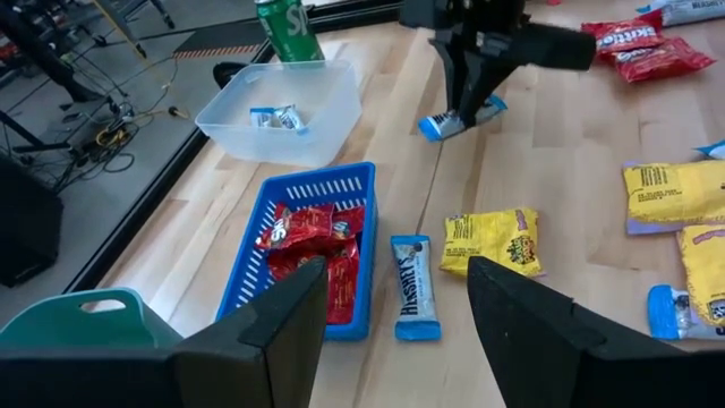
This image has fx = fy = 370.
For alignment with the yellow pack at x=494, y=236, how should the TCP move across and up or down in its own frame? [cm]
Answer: The sideways and vertical offset from the gripper's axis to the yellow pack at x=494, y=236 is 9.0 centimetres to the right and 6.4 centimetres down.
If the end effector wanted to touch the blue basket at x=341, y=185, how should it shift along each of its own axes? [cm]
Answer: The fingertips will meet the blue basket at x=341, y=185 after a gripper-frame move of 3.4 centimetres to the left, 4.2 centimetres down and 23.3 centimetres forward.
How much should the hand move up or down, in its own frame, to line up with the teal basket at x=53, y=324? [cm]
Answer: The up/down move of the end effector in its own frame that lines it up with the teal basket at x=53, y=324 is 14.8 centimetres down.
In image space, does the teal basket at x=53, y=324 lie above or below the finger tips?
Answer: In the picture, the teal basket at x=53, y=324 is below the finger tips.
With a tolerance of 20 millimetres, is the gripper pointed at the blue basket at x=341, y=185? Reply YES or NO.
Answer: NO.
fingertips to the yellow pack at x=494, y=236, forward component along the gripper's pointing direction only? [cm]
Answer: Around 16.6 centimetres to go.
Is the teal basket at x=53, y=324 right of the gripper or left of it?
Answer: left
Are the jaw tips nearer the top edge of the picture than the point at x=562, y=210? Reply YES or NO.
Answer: NO.
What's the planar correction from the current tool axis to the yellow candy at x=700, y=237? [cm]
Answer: Move the gripper 21.3 centimetres to the right and 4.6 centimetres down.
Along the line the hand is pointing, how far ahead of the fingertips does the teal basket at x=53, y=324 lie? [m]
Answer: Around 0.164 metres to go.
